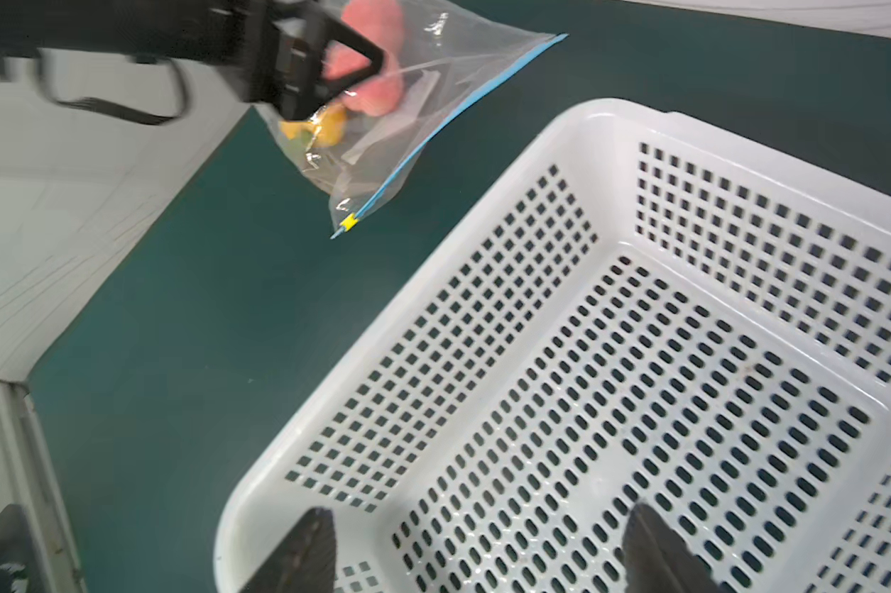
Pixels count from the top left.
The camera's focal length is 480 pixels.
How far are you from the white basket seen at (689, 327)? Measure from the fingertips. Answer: Roughly 0.273 m.
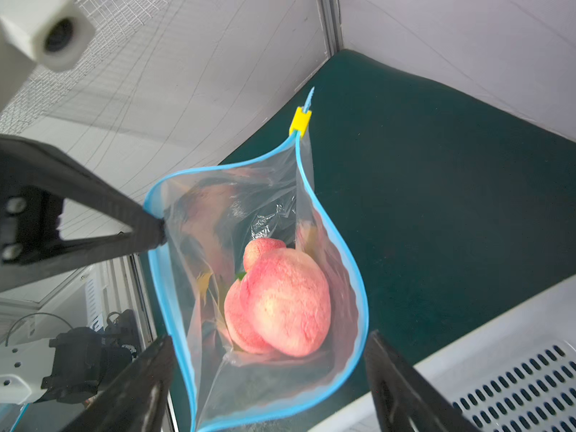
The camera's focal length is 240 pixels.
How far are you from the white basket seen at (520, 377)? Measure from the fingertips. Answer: Roughly 0.361 m.
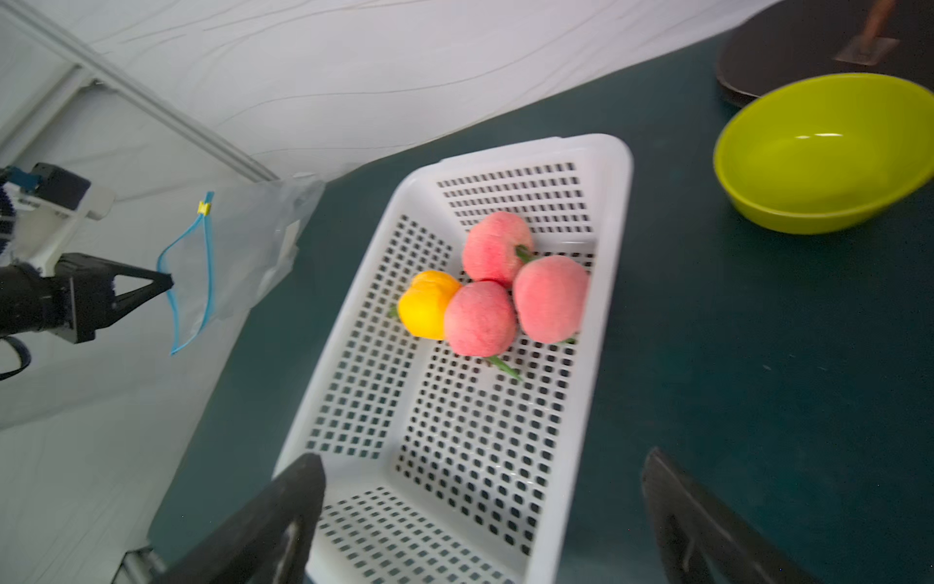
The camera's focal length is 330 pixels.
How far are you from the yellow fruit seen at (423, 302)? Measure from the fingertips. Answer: Roughly 0.251 m.
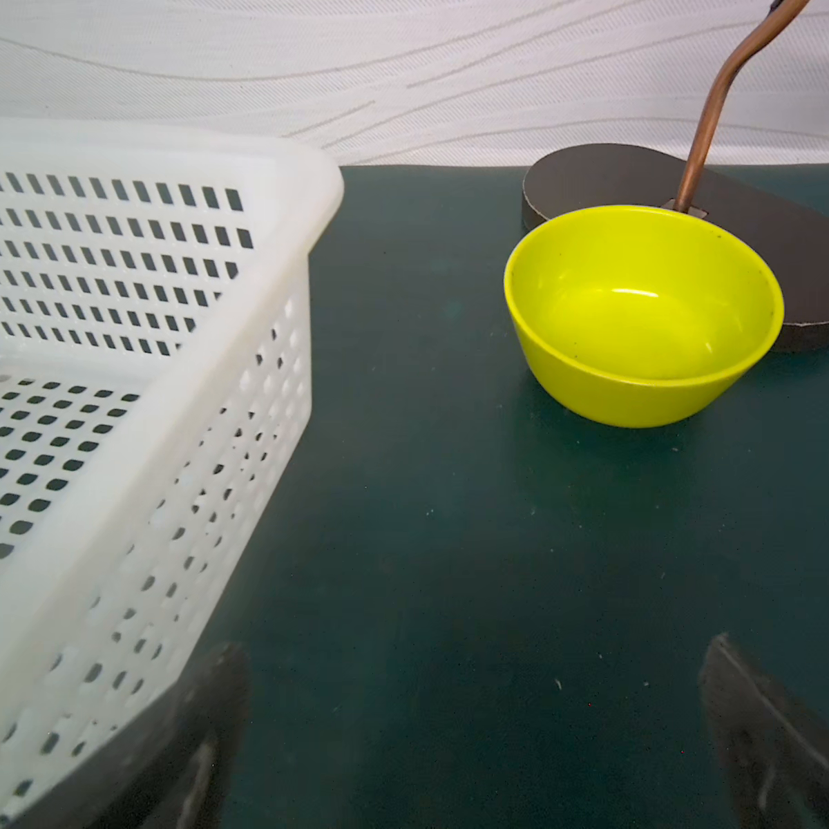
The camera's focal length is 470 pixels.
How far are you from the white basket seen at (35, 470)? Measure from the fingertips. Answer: Roughly 0.234 m.
